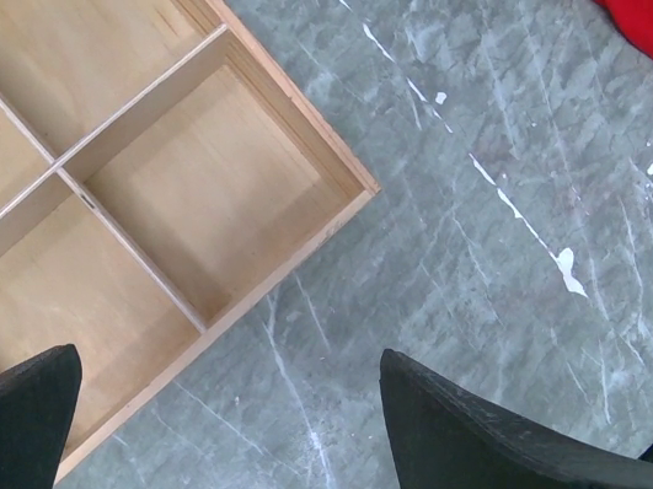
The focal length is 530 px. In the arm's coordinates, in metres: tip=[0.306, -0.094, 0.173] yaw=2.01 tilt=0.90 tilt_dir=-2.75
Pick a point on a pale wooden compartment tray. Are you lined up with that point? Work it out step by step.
Pale wooden compartment tray: pixel (114, 160)
Going straight down, the gripper lands at: (222, 336)
Offset right in the image ≈ -0.062 m
Offset up in the image ≈ 0.096 m
Image right, in the arm's axes = (cos(yaw), sin(yaw)) = (cos(2.01), sin(2.01)) = (-0.425, 0.905)
Image up, in the arm's axes = (-sin(yaw), cos(yaw)) = (-0.905, -0.425)
Move = offset right × image right + offset up × image up = -0.062 × (-0.425, 0.905) + 0.096 × (-0.905, -0.425) = (-0.061, -0.097) m
New position = tip + move = (0.306, -0.094) + (-0.061, -0.097) = (0.245, -0.191) m
Length of the move = √((-0.061)² + (-0.097)²) = 0.115 m
Lined up (within 0.02 m)? 0.115 ≥ 0.02, so no
